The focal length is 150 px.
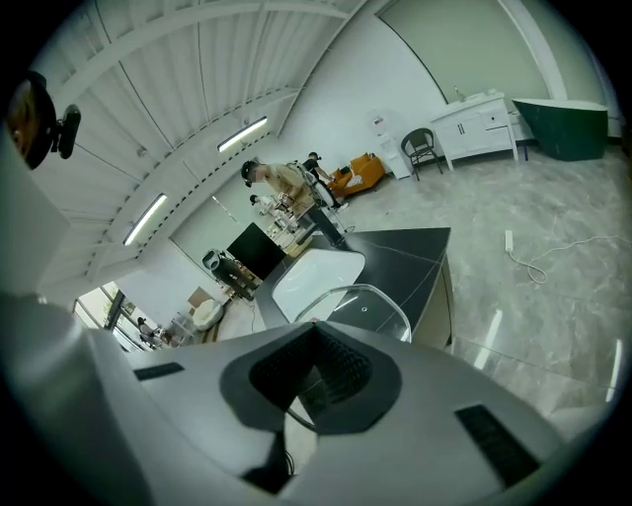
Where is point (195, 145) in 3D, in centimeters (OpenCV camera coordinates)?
(-207.2, -177.9, 181.8)

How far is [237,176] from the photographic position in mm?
4009

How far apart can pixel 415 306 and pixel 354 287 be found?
0.154 m

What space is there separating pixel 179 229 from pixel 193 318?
254.9cm

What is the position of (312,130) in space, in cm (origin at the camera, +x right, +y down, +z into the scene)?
(-8.8, -306.9, 326.1)

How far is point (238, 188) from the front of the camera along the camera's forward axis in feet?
13.386

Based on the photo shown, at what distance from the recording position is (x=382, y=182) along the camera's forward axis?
296.8 cm

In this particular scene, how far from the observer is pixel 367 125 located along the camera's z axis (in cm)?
236.5

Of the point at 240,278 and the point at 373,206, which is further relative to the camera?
the point at 240,278

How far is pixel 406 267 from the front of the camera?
0.302 m

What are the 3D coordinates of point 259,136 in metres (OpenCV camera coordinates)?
(-1.750, -3.479, 3.796)

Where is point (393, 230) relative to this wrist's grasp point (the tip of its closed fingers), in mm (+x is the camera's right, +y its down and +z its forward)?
(244, -110, 317)

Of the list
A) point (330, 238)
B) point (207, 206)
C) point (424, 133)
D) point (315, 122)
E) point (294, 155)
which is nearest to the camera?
point (330, 238)

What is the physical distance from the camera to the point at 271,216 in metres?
4.620

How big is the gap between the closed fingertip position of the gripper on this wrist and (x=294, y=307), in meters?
0.406

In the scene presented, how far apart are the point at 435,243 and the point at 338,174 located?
400.0cm

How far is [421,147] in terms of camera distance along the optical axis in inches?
75.83

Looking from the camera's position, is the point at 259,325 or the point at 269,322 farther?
the point at 259,325

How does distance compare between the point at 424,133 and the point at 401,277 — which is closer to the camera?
the point at 401,277

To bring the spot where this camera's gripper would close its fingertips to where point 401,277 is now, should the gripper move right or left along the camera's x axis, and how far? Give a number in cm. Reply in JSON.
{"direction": "right", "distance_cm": 19.3}

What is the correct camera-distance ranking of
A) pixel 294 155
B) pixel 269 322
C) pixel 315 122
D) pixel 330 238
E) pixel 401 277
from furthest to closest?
pixel 294 155, pixel 315 122, pixel 330 238, pixel 269 322, pixel 401 277

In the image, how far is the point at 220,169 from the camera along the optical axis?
3664 millimetres

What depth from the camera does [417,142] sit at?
1.899 meters

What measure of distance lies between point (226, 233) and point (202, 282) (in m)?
1.631

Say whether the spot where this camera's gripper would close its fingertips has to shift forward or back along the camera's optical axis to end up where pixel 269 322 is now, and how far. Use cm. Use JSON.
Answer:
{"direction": "forward", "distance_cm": 40.0}

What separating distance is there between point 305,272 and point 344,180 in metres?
3.350

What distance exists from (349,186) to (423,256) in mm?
3292
